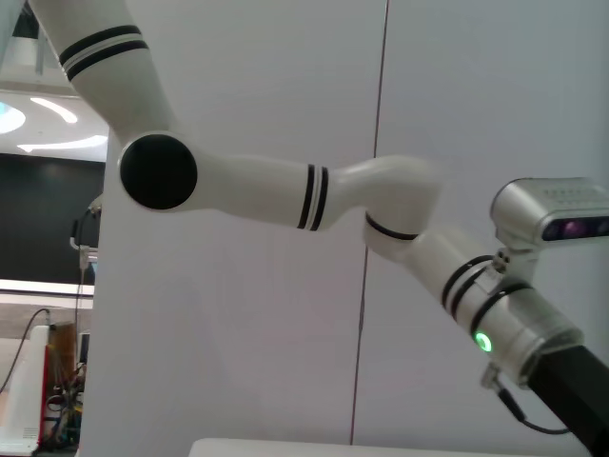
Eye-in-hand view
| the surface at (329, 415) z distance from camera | 83 centimeters |
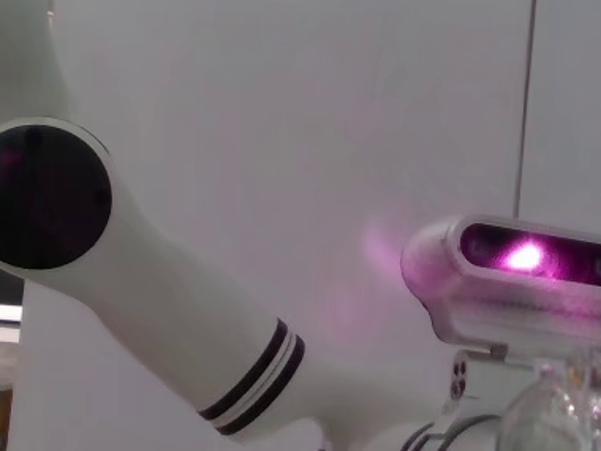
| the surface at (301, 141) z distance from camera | 76 centimeters |
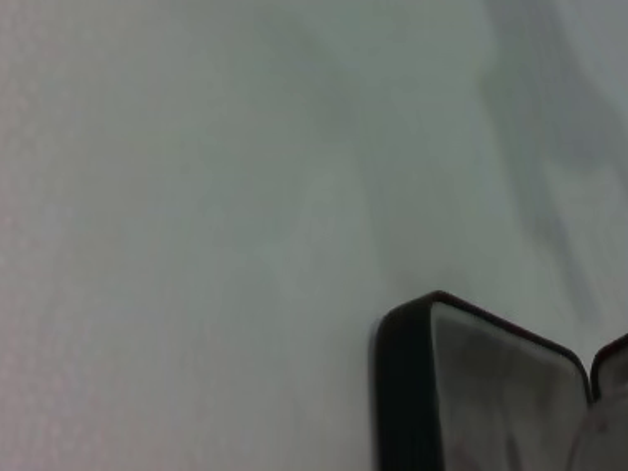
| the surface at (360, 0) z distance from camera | 26 centimeters |
